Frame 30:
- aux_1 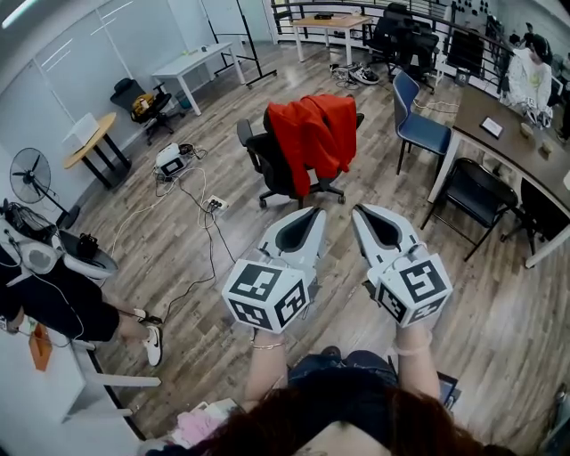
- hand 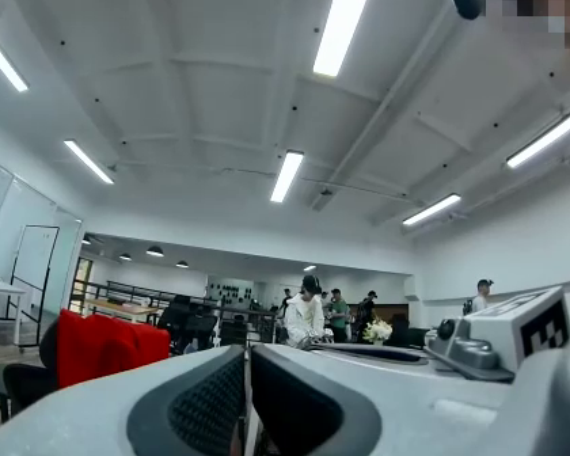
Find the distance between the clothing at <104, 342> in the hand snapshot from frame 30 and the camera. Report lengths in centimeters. I'd say 28 cm.
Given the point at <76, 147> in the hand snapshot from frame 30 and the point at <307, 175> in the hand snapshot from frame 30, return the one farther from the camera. The point at <307, 175> in the hand snapshot from frame 30 lies farther out.
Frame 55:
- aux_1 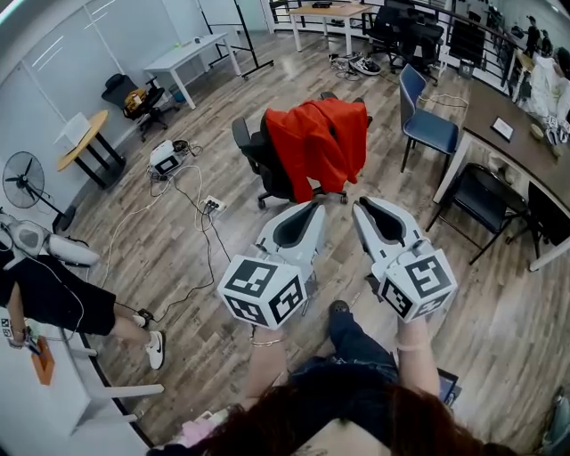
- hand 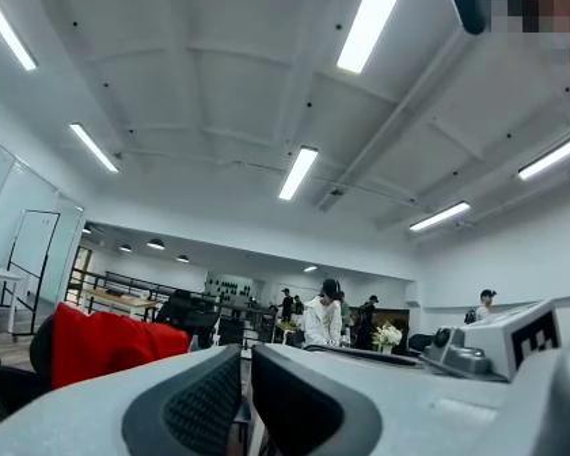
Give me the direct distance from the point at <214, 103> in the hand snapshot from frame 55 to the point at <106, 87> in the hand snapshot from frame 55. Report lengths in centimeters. Best guess: 187 cm.
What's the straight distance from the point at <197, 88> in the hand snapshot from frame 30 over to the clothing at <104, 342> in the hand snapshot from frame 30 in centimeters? 332 cm
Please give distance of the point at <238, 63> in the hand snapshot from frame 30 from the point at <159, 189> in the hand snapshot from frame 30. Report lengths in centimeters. approx 354 cm
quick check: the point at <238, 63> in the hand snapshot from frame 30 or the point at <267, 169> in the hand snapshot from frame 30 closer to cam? The point at <238, 63> in the hand snapshot from frame 30 is closer.
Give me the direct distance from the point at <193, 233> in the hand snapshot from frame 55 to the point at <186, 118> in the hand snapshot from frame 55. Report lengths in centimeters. Just about 236 cm.
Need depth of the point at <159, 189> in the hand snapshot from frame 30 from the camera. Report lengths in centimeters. 440 cm, roughly.
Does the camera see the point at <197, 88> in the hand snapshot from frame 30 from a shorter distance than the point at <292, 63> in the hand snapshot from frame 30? No
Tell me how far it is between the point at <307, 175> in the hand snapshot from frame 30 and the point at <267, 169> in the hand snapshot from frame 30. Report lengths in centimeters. It comes to 83 cm.
